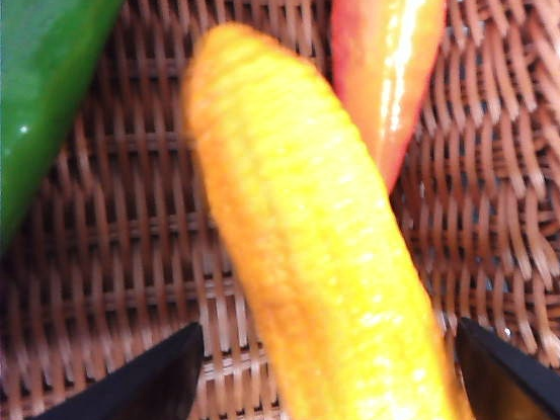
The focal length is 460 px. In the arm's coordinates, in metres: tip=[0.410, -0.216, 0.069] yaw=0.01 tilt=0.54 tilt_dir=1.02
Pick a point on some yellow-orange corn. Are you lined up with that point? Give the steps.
Yellow-orange corn: pixel (315, 283)
Where the gripper would land: (335, 332)
Gap right in the image: about -0.008 m
Gap up in the image: about 0.014 m
Image right, in the arm's axes = (cos(yaw), sin(yaw)) = (cos(0.01), sin(0.01)) = (1.000, 0.010)
Image up, in the arm's axes = (-sin(yaw), cos(yaw)) = (-0.010, 1.000)
Move = gap right * image right + gap up * image up = -0.008 * (1.000, 0.010) + 0.014 * (-0.010, 1.000) = (-0.008, 0.014) m
New position = tip + move = (0.410, -0.216) + (-0.008, 0.014) = (0.402, -0.202) m
Distance to move = sqrt((-0.008)^2 + 0.014^2) = 0.016 m
Lined up (within 0.02 m)? 0.016 < 0.02, so yes
